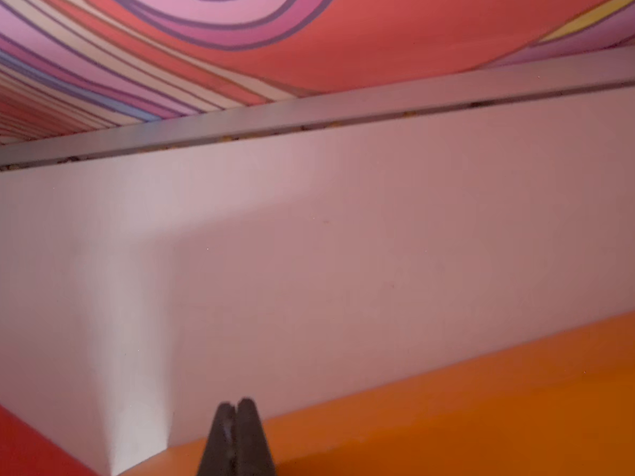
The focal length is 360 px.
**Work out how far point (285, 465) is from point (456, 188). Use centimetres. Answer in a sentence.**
They're about 17.3 centimetres apart.

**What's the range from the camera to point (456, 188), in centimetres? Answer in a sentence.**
The camera is 22.6 centimetres from point (456, 188).

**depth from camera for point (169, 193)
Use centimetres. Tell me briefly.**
24.8 centimetres or so.

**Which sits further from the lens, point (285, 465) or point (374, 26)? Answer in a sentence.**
Point (374, 26) is farther.

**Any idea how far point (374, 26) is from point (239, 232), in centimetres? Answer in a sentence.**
They're about 14.5 centimetres apart.

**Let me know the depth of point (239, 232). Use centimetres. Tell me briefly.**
Somewhere near 23.5 centimetres.

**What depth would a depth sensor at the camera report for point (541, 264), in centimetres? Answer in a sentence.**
It's roughly 21.2 centimetres from the lens.

